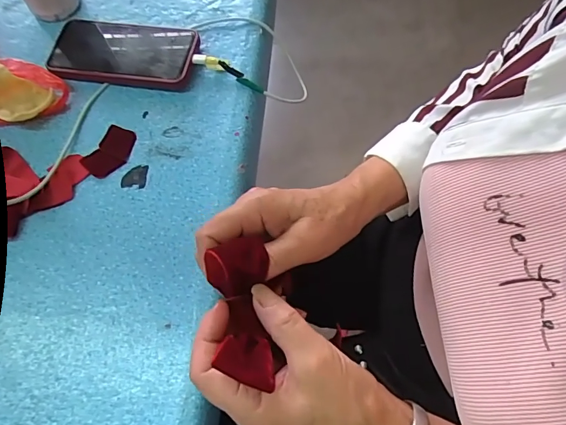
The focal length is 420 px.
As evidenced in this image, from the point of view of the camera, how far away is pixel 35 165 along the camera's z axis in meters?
0.438

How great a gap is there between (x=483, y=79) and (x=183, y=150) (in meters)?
0.289

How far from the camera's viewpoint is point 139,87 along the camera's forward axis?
18.27 inches

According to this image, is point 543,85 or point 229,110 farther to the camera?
point 229,110

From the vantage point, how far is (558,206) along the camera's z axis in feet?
0.663

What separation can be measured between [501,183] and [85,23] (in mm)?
480

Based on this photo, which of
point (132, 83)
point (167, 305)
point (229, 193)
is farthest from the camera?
point (132, 83)

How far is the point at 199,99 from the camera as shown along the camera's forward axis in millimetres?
462

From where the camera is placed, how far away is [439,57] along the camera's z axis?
1.330 metres

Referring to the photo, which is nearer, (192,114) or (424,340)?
(424,340)

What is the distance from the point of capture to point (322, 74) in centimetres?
129.4

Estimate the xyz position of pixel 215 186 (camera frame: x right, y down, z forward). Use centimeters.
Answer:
(-6.7, -2.5, 42.1)

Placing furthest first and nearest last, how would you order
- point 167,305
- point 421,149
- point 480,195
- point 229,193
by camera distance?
point 229,193 > point 167,305 > point 421,149 > point 480,195

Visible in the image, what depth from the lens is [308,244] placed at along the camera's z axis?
288 mm

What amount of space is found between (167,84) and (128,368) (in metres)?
0.288

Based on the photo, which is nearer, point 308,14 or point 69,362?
point 69,362

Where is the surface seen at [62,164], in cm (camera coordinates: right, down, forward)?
(-22.3, -4.9, 43.1)

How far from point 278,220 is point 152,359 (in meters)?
0.174

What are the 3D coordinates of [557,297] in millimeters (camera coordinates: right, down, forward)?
(127, 39, 196)

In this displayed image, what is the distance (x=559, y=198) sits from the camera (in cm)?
20.2

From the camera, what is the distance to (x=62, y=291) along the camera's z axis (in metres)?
0.384

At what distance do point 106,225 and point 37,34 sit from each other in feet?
0.900

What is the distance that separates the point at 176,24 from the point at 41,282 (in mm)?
325
